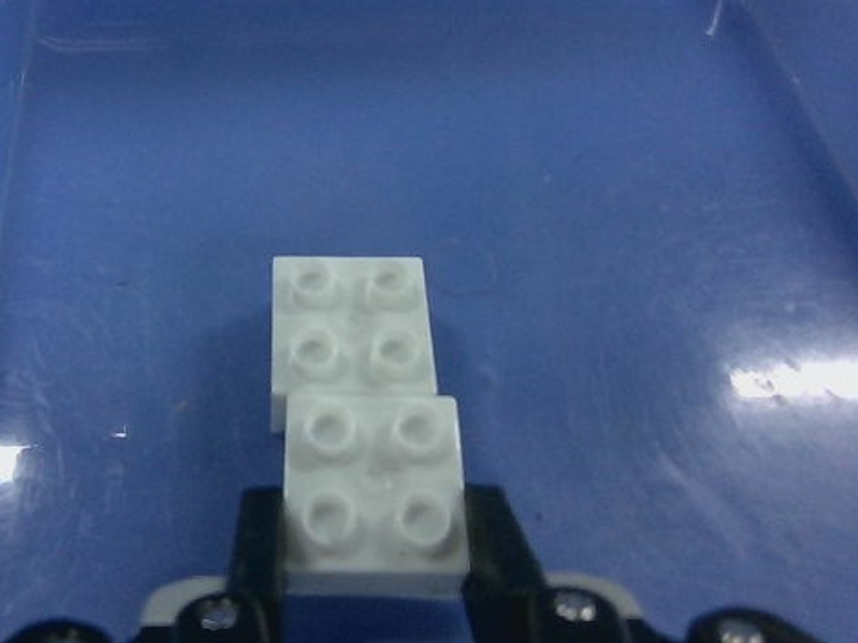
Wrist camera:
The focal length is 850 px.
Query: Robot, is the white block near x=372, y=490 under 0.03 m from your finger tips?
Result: yes
